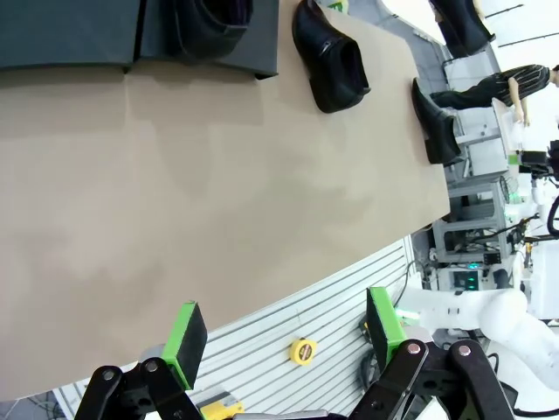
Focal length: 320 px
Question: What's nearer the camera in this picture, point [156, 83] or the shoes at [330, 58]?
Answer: Point [156, 83].

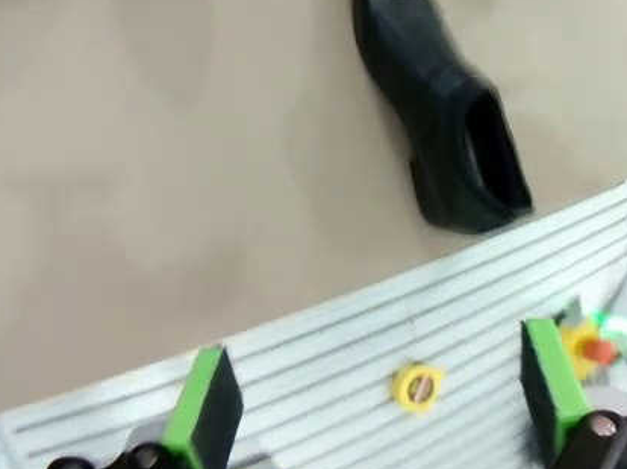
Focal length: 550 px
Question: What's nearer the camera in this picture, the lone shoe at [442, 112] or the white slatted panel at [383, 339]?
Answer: The lone shoe.

